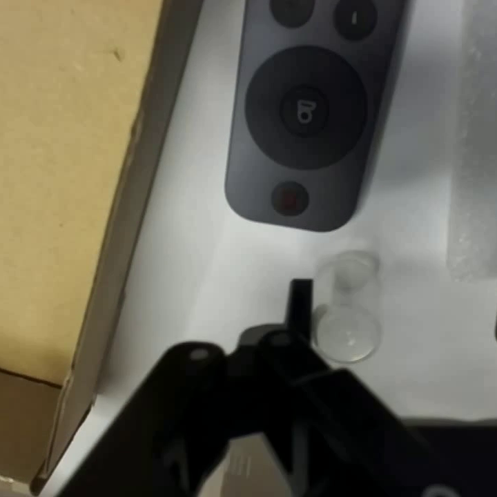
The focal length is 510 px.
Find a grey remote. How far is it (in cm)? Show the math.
Pixel: (317, 42)
Edges: (235, 99), (379, 117)
Size in pixels = √((379 − 235)² + (117 − 99)²) = 145 px
Physical size ≈ 4.6 cm
Depth = focal length × physical size ÷ size in pixels = 510 × 4.6 ÷ 145 = 16.2 cm
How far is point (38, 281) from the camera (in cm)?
19.0
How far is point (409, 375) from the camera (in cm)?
21.8
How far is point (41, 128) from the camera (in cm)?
16.5
